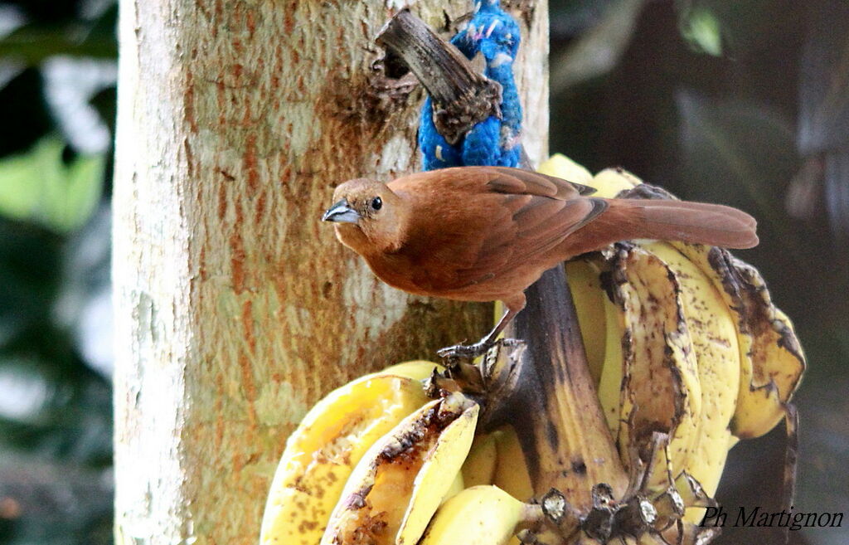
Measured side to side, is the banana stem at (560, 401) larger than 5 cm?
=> Nope.
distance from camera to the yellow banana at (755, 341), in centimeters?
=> Around 50.1 cm.
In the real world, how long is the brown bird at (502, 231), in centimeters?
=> Around 16.3 cm.
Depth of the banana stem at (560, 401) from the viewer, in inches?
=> Around 18.6 in.
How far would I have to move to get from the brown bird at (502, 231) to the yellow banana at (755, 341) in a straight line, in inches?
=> Around 5.0 in.
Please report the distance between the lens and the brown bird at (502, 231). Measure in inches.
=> Around 18.1 in.
